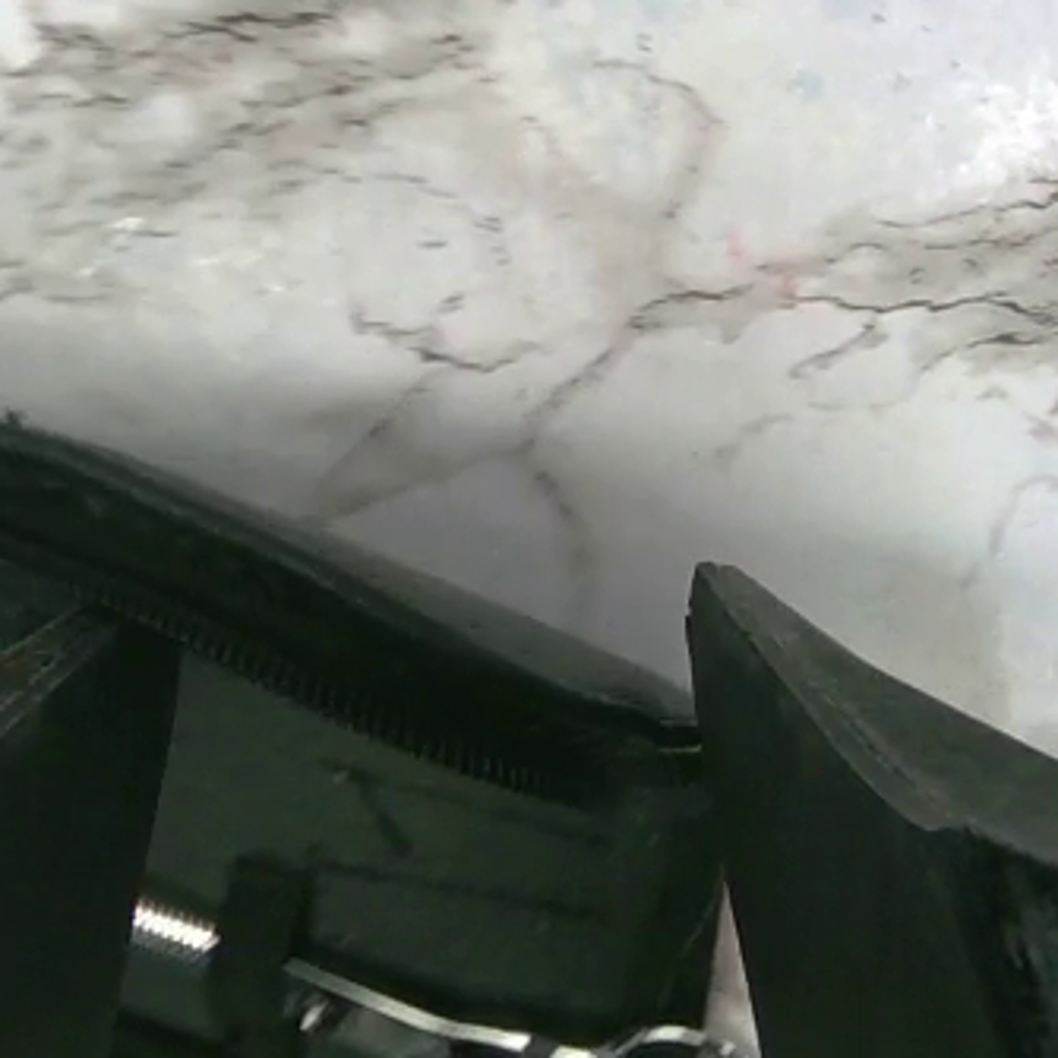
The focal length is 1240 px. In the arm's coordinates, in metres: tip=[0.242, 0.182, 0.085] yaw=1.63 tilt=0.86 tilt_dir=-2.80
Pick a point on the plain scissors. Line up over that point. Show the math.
Plain scissors: at (355, 1012)
Going straight down, the gripper lands at: (567, 522)
Error right in the picture ≈ -0.039 m
Error up in the picture ≈ -0.091 m
Picture right, in the arm's axes = (cos(yaw), sin(yaw)) = (cos(1.63), sin(1.63)) = (-0.059, 0.998)
Picture up, in the arm's axes = (-sin(yaw), cos(yaw)) = (-0.998, -0.059)
Move = error right × picture right + error up × picture up = -0.039 × (-0.059, 0.998) + (-0.091) × (-0.998, -0.059) = (0.093, -0.034) m
New position = tip + move = (0.242, 0.182) + (0.093, -0.034) = (0.335, 0.148) m
Distance to move = √(0.093² + (-0.034)²) = 0.099 m
Lined up before the move (within 0.02 m)? 0.099 ≥ 0.02, so no
